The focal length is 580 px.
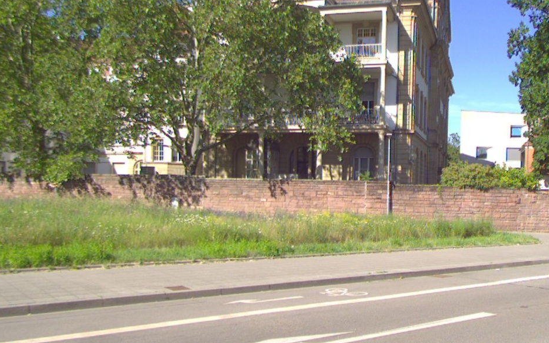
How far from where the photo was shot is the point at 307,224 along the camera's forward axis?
59.1 ft

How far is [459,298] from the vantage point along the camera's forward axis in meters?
9.34

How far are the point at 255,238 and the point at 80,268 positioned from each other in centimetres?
479

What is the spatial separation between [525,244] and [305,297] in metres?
13.0

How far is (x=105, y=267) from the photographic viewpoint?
11646 millimetres

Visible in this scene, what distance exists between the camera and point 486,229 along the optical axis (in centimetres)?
2182

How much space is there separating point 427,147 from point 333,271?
4042cm

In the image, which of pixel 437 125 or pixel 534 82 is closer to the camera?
pixel 534 82

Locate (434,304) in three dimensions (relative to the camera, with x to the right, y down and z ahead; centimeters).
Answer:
(250, 200, 875)

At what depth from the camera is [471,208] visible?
95.8 ft

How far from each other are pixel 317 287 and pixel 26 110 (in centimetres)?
2942

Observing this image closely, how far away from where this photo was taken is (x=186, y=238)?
587 inches

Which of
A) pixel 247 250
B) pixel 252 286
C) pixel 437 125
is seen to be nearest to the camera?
pixel 252 286

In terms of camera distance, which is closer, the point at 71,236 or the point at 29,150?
the point at 71,236

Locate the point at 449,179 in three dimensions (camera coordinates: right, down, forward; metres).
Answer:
(9.29, 0.38, 30.00)

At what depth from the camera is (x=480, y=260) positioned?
1469cm

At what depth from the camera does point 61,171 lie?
34.3m

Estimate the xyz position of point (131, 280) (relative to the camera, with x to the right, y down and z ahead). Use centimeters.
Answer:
(-246, 184, 1034)

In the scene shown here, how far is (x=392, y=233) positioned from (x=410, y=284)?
8.09m

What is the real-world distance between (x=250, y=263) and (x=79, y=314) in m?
5.09

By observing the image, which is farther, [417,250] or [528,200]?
[528,200]

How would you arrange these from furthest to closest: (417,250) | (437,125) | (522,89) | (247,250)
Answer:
(437,125) → (522,89) → (417,250) → (247,250)

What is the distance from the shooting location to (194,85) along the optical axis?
2917cm
